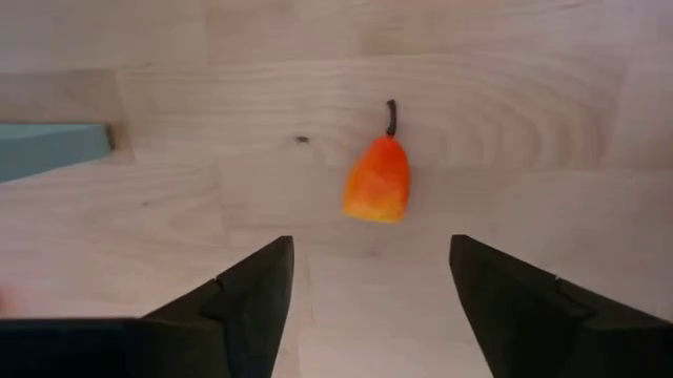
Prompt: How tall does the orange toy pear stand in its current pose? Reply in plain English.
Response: It's 2.6 cm tall.

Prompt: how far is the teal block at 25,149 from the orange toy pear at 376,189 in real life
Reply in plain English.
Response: Just about 14.0 cm.

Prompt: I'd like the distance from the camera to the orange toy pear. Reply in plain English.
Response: It's about 13.4 cm away.

